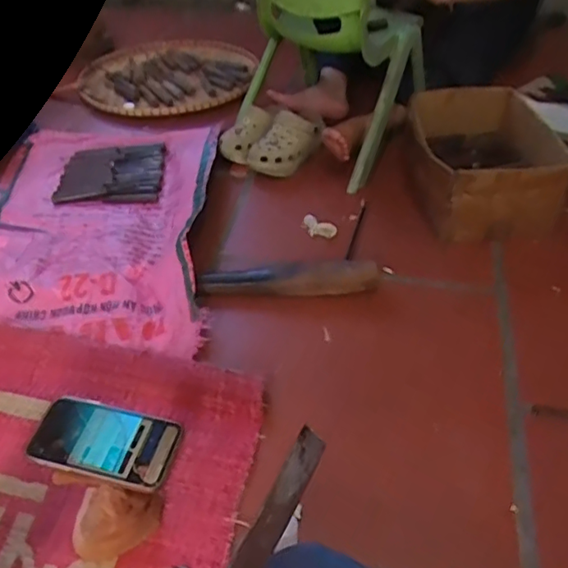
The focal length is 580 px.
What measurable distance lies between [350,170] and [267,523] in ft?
3.230

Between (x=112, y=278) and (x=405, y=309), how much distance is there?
1.597 ft

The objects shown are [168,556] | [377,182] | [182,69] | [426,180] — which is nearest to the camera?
[168,556]

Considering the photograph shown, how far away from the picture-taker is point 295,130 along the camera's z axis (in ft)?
3.907

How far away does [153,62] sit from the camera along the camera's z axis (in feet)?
5.230

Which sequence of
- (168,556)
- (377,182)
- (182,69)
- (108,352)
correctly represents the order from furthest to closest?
(182,69)
(377,182)
(108,352)
(168,556)

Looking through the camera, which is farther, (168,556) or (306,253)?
(306,253)

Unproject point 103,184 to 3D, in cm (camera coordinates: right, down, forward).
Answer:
(-37.1, -20.6, 118.6)

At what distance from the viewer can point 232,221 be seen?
117.8cm

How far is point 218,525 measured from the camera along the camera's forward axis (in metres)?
0.701

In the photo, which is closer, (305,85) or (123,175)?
(123,175)

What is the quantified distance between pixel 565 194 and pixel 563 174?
0.222ft

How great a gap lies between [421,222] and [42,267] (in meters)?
0.689

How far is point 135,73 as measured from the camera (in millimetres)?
1576

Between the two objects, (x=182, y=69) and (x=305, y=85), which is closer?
(x=305, y=85)

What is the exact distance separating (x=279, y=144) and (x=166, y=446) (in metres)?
0.771

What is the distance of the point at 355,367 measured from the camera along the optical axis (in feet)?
2.944

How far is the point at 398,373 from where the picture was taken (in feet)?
2.901

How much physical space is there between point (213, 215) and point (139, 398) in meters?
0.416

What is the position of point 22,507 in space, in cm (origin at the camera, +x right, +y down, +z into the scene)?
(-32.9, 28.1, 72.4)

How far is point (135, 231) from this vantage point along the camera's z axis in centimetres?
108.2

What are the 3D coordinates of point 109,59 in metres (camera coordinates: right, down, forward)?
(-0.504, -0.649, 1.664)

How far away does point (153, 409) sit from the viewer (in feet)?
2.699
